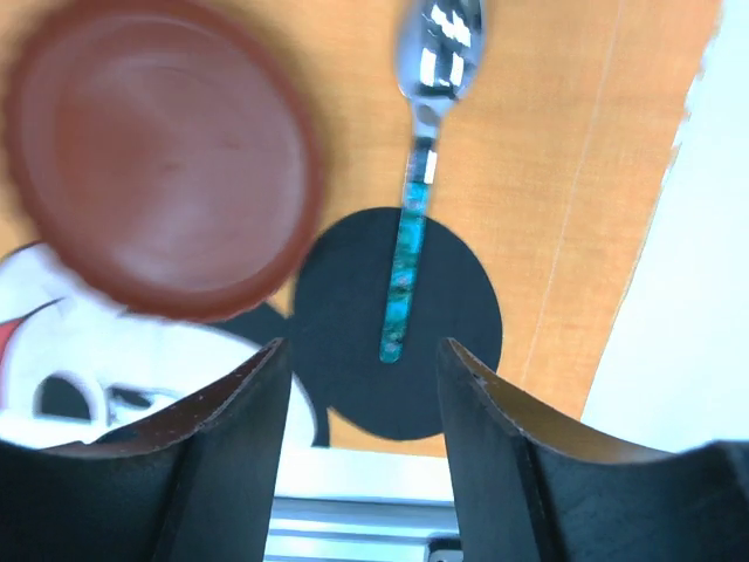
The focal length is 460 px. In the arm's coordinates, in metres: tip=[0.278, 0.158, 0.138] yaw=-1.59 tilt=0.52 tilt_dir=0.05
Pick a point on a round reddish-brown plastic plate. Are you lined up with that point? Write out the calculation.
Round reddish-brown plastic plate: pixel (165, 157)
Where the gripper would land: (373, 242)
Gap right in the picture ≈ -0.116 m
Gap up in the picture ≈ 0.047 m
Picture right, in the arm's axes = (cos(yaw), sin(yaw)) = (cos(-1.59), sin(-1.59)) = (-0.019, -1.000)
Picture up, in the arm's axes = (-sin(yaw), cos(yaw)) = (1.000, -0.019)
Move = gap right × picture right + gap up × picture up = -0.116 × (-0.019, -1.000) + 0.047 × (1.000, -0.019) = (0.049, 0.115) m
Goal = tip + move = (0.278, 0.158) + (0.049, 0.115) = (0.327, 0.273) m
Distance to move = √(0.049² + 0.115²) = 0.125 m
Lined up (within 0.02 m)? 0.125 ≥ 0.02, so no
